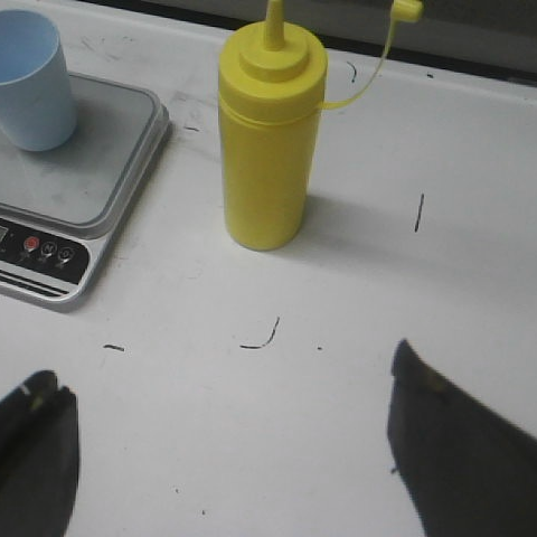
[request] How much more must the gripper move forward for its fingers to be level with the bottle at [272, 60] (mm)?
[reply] 208mm
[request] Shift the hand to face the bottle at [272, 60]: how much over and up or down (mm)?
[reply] Right: 24mm and up: 65mm
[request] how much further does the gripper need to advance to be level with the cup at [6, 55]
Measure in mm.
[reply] 339mm
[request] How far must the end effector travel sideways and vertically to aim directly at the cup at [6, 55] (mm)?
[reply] Left: 163mm and up: 65mm
